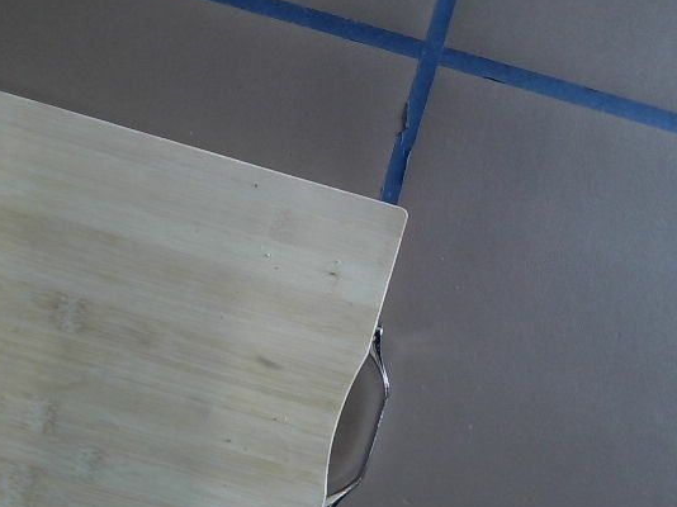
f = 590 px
Judge whether the spot at x=62, y=155 lies more than 470 mm away from the camera. -> no
Distance of the spot at x=369, y=212 relative to the spot at x=95, y=178 (mm)? Leave out the unit. -> 147
Report the depth value at the spot at x=492, y=455. Give it in mm. Leave out the unit. -> 335
Measure how far the spot at x=62, y=155 and the spot at x=331, y=502 are from each other. Give it in mm. Leave out the unit. -> 241
Work out how far the spot at x=331, y=502 is from the camera's viewpoint. Give it in mm. Leave out the unit. -> 328
From the spot at x=70, y=467, how far is the spot at x=325, y=60 (mm)? Leave out the unit. -> 262
Range to the spot at x=95, y=178 (mm)? Leave out the unit. -> 307
Need depth of the spot at x=325, y=60 from the camera. Give it in mm. Leave out the unit. -> 323
